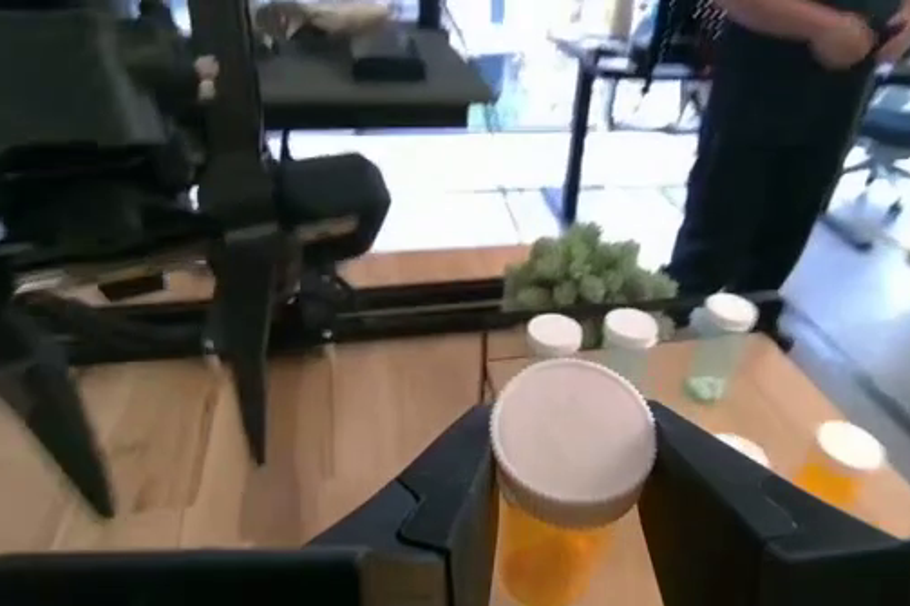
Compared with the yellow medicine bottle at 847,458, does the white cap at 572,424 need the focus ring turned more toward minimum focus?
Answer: Yes.
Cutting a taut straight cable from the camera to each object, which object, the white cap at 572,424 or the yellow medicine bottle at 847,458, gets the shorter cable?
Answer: The white cap.
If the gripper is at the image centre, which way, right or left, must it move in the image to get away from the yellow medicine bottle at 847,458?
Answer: Left.
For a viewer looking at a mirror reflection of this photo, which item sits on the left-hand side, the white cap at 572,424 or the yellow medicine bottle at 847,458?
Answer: The yellow medicine bottle.
